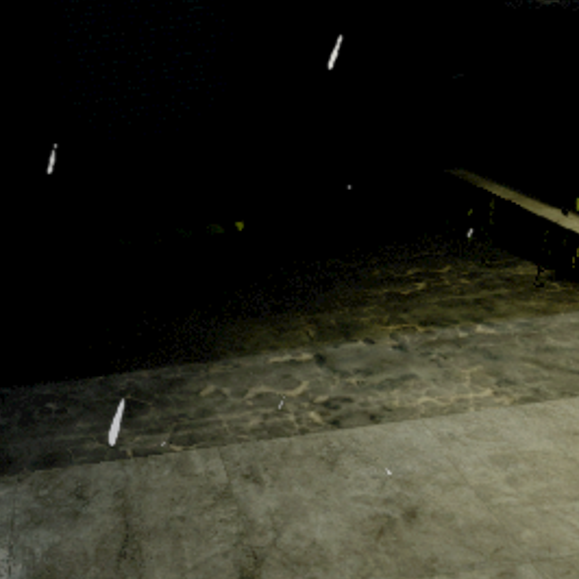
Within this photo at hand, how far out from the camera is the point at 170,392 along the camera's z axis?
6044 mm

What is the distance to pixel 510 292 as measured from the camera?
818cm

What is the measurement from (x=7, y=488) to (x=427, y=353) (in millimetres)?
4129

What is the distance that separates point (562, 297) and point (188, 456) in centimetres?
512

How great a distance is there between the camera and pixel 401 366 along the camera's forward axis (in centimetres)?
649

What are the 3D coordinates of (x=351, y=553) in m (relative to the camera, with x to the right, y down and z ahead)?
(0.29, 1.33, 3.46)

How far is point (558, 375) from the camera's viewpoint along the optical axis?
629cm

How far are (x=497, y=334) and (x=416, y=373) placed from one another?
3.80 ft

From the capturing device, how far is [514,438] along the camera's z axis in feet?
14.5

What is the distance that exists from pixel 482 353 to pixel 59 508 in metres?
4.27

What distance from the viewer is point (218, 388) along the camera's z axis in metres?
6.12

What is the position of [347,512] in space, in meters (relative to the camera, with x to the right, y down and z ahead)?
(0.28, 1.21, 3.75)

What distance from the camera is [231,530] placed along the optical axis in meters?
3.57

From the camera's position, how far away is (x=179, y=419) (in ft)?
18.4

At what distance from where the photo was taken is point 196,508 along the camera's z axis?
372 cm

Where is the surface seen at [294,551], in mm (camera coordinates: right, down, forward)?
(17, 1333, 3452)
